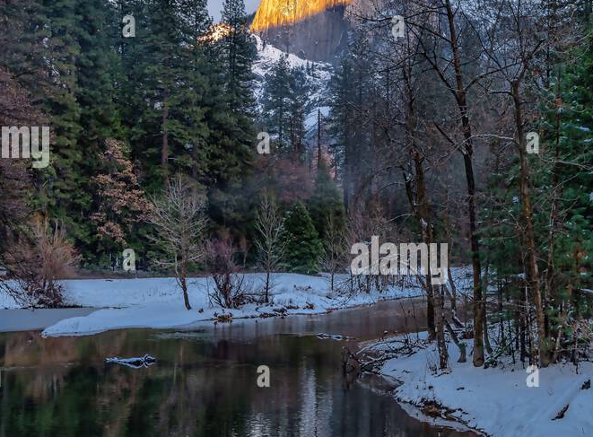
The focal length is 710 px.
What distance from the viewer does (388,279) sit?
5936 cm

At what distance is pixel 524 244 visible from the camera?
1691 cm

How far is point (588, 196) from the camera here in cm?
1804

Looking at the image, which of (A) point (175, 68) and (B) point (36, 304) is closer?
(B) point (36, 304)

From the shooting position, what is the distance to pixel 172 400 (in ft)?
64.7

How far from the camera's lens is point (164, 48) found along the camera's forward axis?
60.9 m

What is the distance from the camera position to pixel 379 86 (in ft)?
80.1

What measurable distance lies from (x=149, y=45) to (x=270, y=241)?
75.8 feet

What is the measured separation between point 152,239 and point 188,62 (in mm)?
18713

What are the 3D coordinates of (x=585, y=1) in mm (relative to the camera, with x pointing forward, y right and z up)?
(35326, 14551, 10931)

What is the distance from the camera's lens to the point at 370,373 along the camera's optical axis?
23.4 m

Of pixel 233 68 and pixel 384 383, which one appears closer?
pixel 384 383

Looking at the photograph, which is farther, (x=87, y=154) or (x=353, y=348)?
(x=87, y=154)

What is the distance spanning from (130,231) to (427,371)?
40451 mm

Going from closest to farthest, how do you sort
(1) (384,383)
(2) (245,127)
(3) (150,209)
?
(1) (384,383)
(3) (150,209)
(2) (245,127)

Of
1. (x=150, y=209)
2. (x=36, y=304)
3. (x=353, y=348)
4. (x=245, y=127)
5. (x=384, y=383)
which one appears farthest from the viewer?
(x=245, y=127)

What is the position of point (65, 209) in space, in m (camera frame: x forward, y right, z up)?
(54.71, -16.48, 0.44)

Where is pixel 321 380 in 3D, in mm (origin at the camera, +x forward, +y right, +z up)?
(22091, 789, -5145)

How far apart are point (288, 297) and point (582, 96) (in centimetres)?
3331

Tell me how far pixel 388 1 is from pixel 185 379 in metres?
13.5

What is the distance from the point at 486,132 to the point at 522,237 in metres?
4.43

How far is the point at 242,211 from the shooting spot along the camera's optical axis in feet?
202

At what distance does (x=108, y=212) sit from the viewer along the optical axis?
57.1 metres
